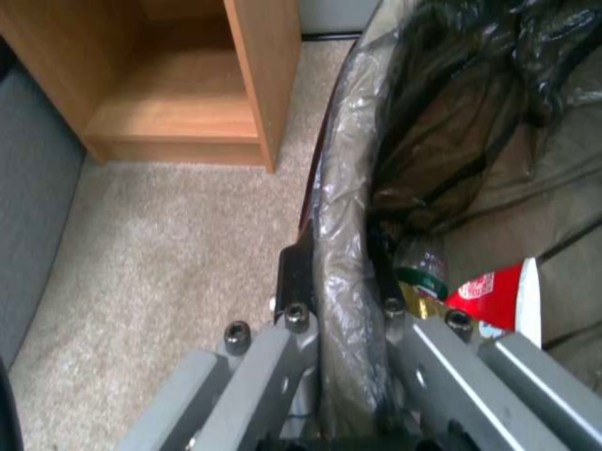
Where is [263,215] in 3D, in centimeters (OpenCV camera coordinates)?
(-6.5, -1.8, 56.1)

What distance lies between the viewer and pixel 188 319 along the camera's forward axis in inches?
19.52

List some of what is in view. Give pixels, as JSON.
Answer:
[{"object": "red-and-white cup", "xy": [501, 294]}, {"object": "bottle", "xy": [422, 267]}]

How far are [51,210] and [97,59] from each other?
26.0 centimetres

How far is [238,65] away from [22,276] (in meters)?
0.470

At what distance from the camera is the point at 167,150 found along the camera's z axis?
618 millimetres

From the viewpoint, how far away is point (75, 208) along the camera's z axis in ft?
1.996

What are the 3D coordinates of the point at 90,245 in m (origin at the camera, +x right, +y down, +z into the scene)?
(-0.392, 0.023, 0.570)

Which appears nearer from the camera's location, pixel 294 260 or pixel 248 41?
pixel 294 260

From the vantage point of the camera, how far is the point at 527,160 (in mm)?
213

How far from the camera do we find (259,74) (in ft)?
1.555

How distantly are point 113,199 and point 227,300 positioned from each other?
1.025ft

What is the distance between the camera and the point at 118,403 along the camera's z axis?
452 millimetres

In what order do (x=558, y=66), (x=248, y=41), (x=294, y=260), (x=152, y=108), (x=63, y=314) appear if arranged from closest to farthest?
(x=294, y=260) → (x=558, y=66) → (x=248, y=41) → (x=63, y=314) → (x=152, y=108)

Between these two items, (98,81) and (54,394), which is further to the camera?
(98,81)

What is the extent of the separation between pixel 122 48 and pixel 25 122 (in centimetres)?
26.2

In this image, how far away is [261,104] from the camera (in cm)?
49.1

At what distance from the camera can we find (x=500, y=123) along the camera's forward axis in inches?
7.95
